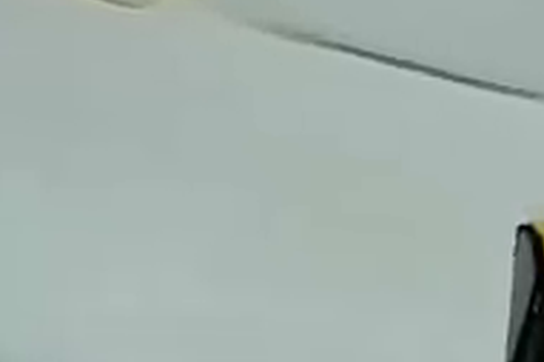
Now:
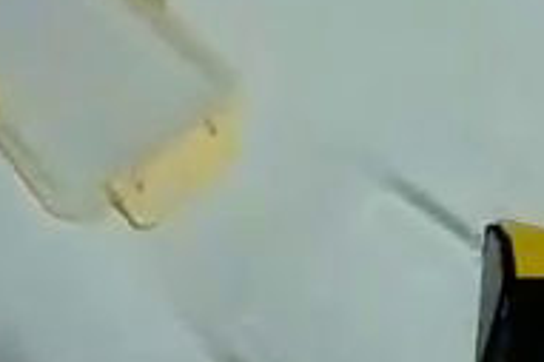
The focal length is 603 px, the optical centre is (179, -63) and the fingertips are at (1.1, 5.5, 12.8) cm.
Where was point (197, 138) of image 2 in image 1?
out of view
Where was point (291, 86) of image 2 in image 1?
out of view
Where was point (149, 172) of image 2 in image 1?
out of view
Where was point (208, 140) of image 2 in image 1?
out of view
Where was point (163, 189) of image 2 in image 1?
out of view
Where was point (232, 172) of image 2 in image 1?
out of view
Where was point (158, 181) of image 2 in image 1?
out of view
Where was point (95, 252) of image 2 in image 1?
[170, 15]
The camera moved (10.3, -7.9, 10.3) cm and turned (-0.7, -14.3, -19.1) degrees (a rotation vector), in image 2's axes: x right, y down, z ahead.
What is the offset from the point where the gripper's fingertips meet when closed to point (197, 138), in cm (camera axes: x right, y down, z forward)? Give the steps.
Same point in image 1: out of view, so can't triangulate
Depth ≈ 25.1 cm
Right of the camera ≈ 0.8 cm
Down from the camera ≈ 8.7 cm
Offset = (right, down, depth) − fingertips = (0.8, 8.7, 25.1) − (1.1, 5.5, 12.8) = (-0.3, 3.2, 12.3) cm
Would closing now pinch that exact spot? no
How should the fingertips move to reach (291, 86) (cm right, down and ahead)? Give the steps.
Same point in image 1: out of view, so can't triangulate
Depth ≈ 27.9 cm
Right of the camera ≈ 5.4 cm
Down from the camera ≈ 7.2 cm
Offset = (right, down, depth) − fingertips = (5.4, 7.2, 27.9) − (1.1, 5.5, 12.8) = (4.3, 1.7, 15.1) cm
Would closing now pinch that exact spot? no
